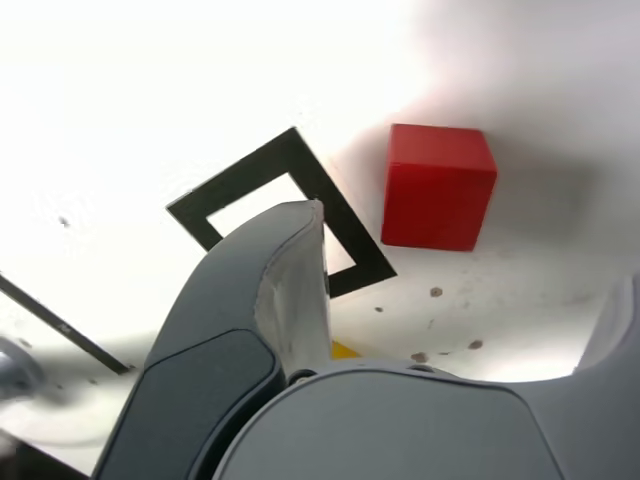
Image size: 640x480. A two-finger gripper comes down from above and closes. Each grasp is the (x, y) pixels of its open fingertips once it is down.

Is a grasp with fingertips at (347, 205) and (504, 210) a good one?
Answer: Yes

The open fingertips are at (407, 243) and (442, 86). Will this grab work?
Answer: Yes

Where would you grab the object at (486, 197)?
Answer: [[361, 170], [499, 181]]

